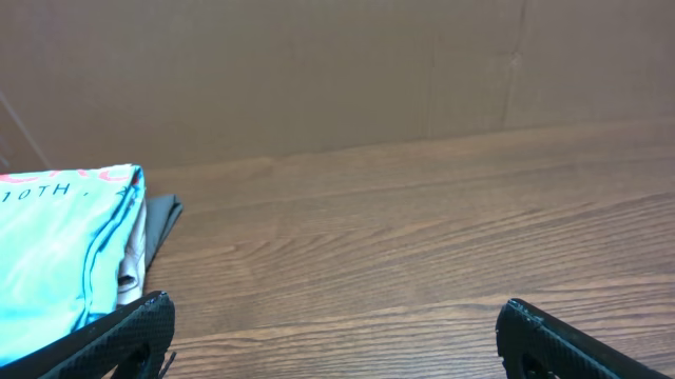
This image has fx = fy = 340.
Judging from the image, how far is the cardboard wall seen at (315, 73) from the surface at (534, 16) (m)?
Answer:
Approximately 0.361 m.
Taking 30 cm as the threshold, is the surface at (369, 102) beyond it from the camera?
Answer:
yes
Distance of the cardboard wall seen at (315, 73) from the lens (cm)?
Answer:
Close to 54.8 cm.
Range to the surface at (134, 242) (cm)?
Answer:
The camera is 35.6 cm from the surface at (134, 242).
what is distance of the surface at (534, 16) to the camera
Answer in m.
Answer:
0.542 m or so.
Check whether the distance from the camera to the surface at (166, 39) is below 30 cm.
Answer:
no
